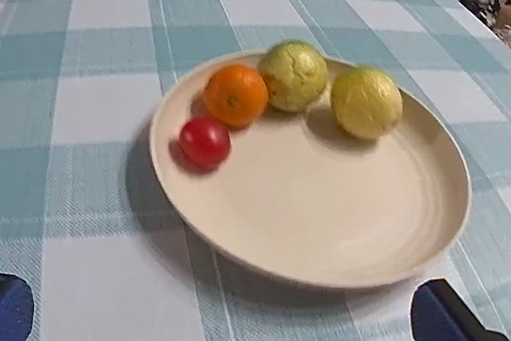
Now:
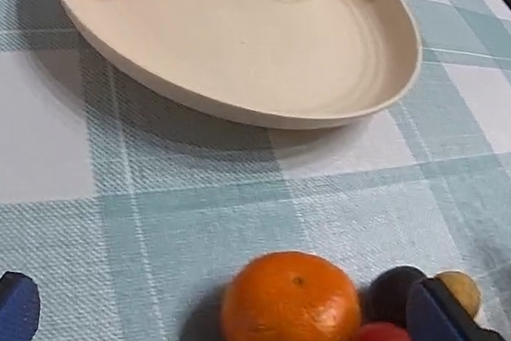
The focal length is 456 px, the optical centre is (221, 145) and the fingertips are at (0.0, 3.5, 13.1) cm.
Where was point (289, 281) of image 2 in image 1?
out of view
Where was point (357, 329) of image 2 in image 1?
out of view
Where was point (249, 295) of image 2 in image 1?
out of view
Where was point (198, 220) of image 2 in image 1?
out of view
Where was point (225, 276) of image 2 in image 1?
out of view
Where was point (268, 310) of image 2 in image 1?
out of view
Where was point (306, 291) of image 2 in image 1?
out of view
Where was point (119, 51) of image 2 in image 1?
[219, 242]
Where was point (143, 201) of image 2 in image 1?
out of view
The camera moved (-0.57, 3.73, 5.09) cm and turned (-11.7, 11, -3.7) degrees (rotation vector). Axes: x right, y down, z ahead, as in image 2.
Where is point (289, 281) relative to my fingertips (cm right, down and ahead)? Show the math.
In image 1: out of view, so can't triangulate
Depth by eye ≈ 13.0 cm
Right of the camera = (x − centre x) × depth / focal length = (289 − 221) × 13.0 / 456 = 1.9 cm
Down from the camera = (y − centre y) × depth / focal length = (281 − 145) × 13.0 / 456 = 3.9 cm
From the fingertips = (right, down, depth) − fingertips = (1.9, 3.9, 13.0) − (0.0, 3.5, 13.1) = (1.9, 0.4, -0.1) cm
Would the fingertips close on that exact spot? maybe
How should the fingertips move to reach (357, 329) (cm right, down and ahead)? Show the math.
In image 1: out of view, so can't triangulate
Depth by eye ≈ 13.1 cm
Right of the camera ≈ 4.3 cm
Down from the camera ≈ 5.8 cm
From the fingertips = (right, down, depth) − fingertips = (4.3, 5.8, 13.1) − (0.0, 3.5, 13.1) = (4.3, 2.3, 0.0) cm
Would the fingertips close on that exact spot? no
